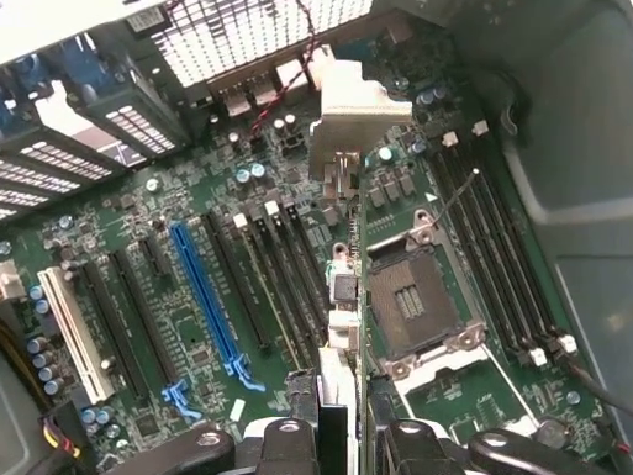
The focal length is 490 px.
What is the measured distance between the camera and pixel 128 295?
0.965ft

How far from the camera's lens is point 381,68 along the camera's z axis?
0.312 m

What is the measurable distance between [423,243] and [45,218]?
0.238m

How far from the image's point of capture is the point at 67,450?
0.250 meters

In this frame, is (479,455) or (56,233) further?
(56,233)

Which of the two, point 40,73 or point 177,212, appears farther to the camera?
point 177,212

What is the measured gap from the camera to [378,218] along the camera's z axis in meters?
0.309

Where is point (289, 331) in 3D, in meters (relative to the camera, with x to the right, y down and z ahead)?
(-0.017, 0.058, 0.299)

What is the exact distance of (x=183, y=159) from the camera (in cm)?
30.6

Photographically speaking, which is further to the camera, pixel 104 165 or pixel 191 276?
pixel 191 276

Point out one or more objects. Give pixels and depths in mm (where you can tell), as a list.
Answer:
- open CPU socket [413,300]: 306 mm
- gpu [338,351]
- motherboard [165,220]: 304 mm

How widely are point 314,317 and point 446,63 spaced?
0.183 metres

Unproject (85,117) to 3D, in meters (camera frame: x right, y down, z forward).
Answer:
(-0.098, -0.051, 0.205)

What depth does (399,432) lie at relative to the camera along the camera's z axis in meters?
0.111

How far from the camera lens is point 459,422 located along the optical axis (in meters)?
0.306

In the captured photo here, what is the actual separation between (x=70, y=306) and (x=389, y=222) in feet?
0.663

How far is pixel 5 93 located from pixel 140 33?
6.3 centimetres

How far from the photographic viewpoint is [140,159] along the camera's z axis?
0.291 m
